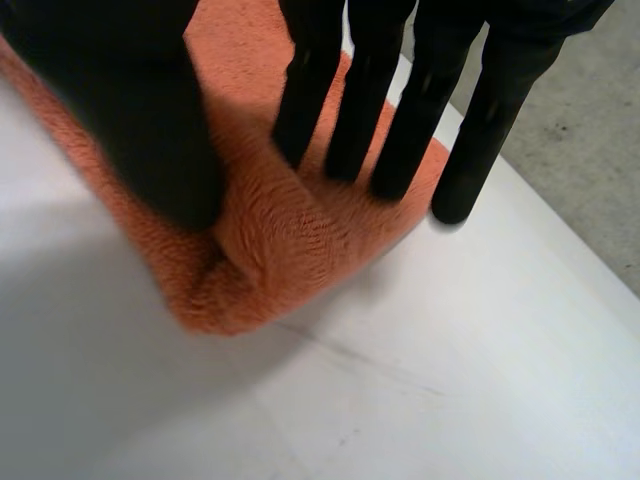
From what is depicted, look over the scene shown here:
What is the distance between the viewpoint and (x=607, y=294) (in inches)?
18.19

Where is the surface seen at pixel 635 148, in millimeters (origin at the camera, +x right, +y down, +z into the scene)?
(390, -108, 477)

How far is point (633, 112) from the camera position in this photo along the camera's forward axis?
46.9 centimetres

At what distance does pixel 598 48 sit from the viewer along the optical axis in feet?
1.545

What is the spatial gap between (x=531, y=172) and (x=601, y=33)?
0.583 feet

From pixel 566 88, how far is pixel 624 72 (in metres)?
0.058

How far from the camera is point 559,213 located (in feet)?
1.770

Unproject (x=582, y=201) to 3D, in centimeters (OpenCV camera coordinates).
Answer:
(35.6, -4.7, 52.2)

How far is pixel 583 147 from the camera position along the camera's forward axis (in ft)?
1.660

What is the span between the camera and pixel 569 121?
0.507m

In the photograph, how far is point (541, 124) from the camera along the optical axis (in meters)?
0.526

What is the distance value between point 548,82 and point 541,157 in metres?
0.097

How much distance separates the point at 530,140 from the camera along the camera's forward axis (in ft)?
1.768

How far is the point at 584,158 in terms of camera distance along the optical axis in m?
0.509

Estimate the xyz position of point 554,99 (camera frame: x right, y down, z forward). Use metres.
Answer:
(0.311, -0.179, 0.510)
